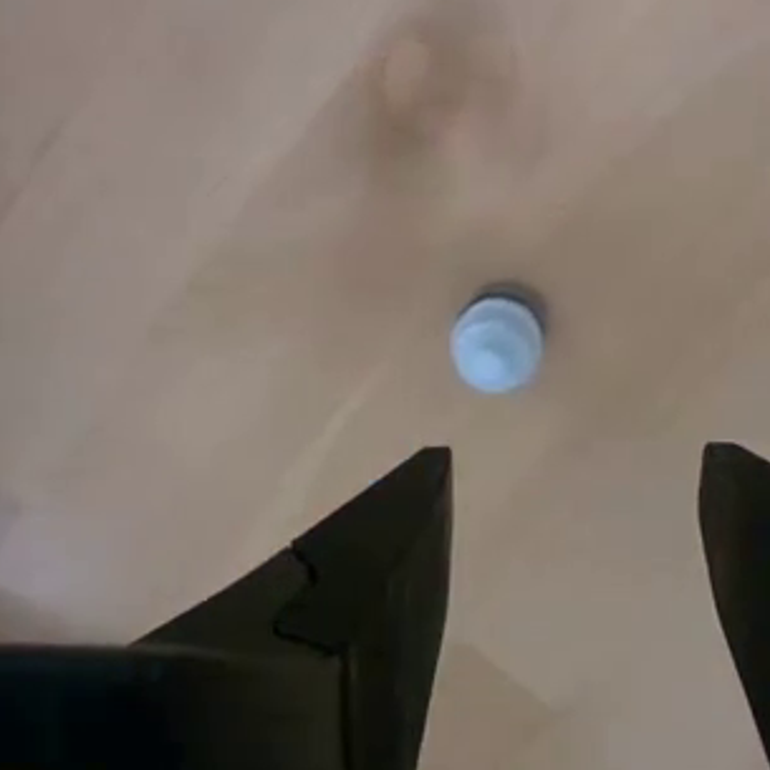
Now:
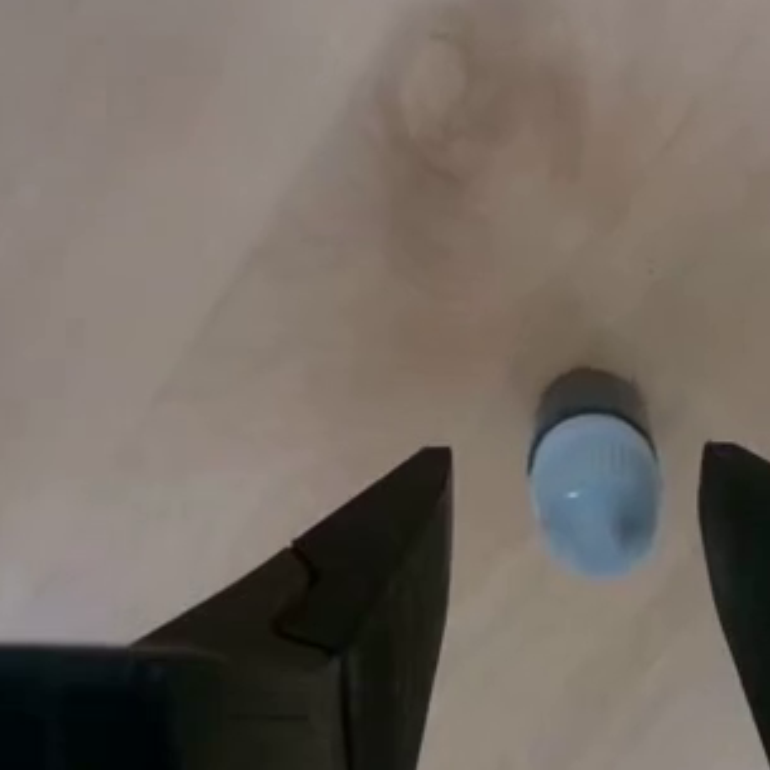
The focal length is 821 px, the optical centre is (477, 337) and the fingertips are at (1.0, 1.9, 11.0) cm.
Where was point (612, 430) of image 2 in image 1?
[515, 314]
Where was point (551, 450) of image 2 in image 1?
[472, 327]
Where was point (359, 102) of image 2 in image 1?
[352, 80]
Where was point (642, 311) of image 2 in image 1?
[548, 241]
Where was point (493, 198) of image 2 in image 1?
[446, 154]
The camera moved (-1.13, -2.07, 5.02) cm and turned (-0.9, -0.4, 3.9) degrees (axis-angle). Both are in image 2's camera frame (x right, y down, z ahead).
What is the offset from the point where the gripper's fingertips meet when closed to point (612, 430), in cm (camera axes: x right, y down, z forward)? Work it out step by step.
Match in image 1: (515, 314)
Lens distortion: small
Corrected for the turn = (515, 314) rotated by (0.9, 0.4, -3.9) degrees = (519, 298)
Shift in y = 298 - 430 = -132 px
Pixels from centre = 298 - 337 = -39 px
Depth = (focal length * move down - pixels from centre * move ahead) / shift = (821 * (-2.07) - (-39) * 5.02) / (-132) = (-1699.47 - (-195.78)) / (-132) = -1503.69 / (-132) = 11.4 cm
Right of the camera = (x - centre x) * depth / focal length = (612 - 477) * 11.4 / 821 = 1.9 cm
Down from the camera = (y - centre y) * depth / focal length = (430 - 337) * 11.4 / 821 = 1.3 cm
From the fingertips = (right, down, depth) - fingertips = (1.9, 1.3, 11.4) - (1.0, 1.9, 11.0) = (0.9, -0.6, 0.4) cm
Between the fingers? maybe
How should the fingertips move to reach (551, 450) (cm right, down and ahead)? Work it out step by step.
Match in image 1: (472, 327)
Lens distortion: small
Corrected for the turn = (472, 327) rotated by (0.9, 0.4, -3.9) degrees = (477, 314)
Shift in y = 314 - 450 = -136 px
Pixels from centre = 314 - 337 = -23 px
Depth = (focal length * move down - pixels from centre * move ahead) / shift = (821 * (-2.07) - (-23) * 5.02) / (-136) = (-1699.47 - (-115.46)) / (-136) = -1584.01 / (-136) = 11.6 cm
Right of the camera = (x - centre x) * depth / focal length = (551 - 477) * 11.6 / 821 = 1.0 cm
Down from the camera = (y - centre y) * depth / focal length = (450 - 337) * 11.6 / 821 = 1.6 cm
From the fingertips = (right, down, depth) - fingertips = (1.0, 1.6, 11.6) - (1.0, 1.9, 11.0) = (0.0, -0.3, 0.6) cm
Between the fingers? maybe
